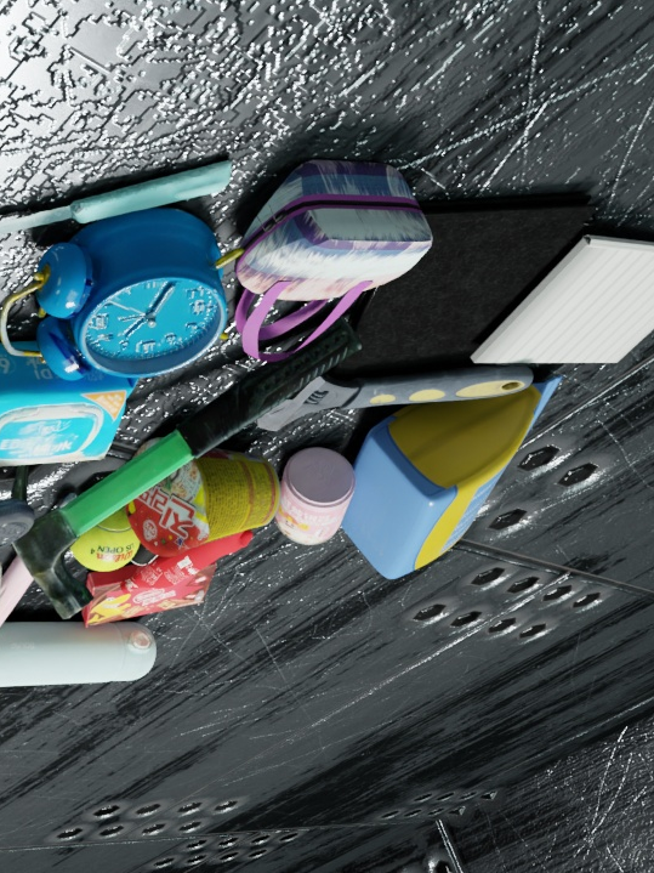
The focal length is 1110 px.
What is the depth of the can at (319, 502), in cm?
105.0
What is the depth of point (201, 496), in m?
0.920
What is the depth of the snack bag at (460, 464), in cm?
106.7
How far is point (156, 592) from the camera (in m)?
1.153
